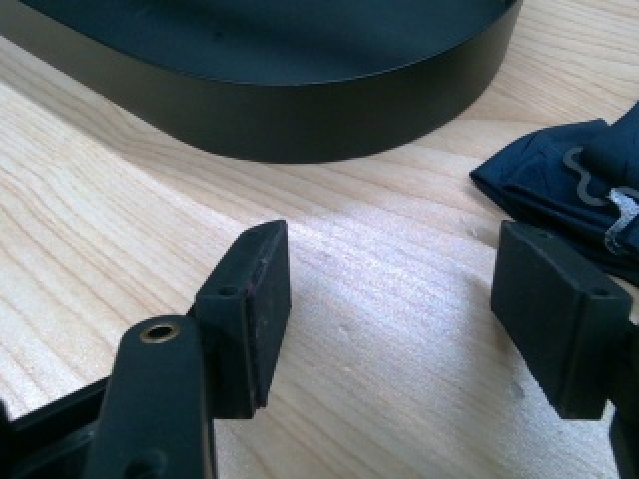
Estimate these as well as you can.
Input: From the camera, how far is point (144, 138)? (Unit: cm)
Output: Roughly 14 centimeters from the viewpoint.
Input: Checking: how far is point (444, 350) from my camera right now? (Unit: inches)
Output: It's about 4 inches away.
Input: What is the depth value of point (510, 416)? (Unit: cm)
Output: 9 centimeters or so.
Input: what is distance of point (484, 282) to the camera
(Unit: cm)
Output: 11 centimeters from the camera.
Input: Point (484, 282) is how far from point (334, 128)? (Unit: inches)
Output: Roughly 2 inches in a straight line.
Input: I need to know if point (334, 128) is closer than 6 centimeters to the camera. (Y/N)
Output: N
